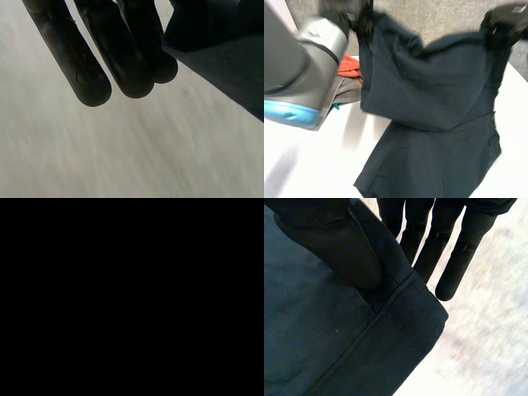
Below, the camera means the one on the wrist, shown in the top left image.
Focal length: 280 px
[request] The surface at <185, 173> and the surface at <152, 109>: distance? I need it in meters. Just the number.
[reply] 0.167
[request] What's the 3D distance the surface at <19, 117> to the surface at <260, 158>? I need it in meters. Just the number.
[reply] 0.565
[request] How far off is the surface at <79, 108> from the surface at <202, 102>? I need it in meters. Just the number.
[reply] 0.292
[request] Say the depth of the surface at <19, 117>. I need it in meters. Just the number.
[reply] 0.645
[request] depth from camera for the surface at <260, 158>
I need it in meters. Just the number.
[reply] 0.664
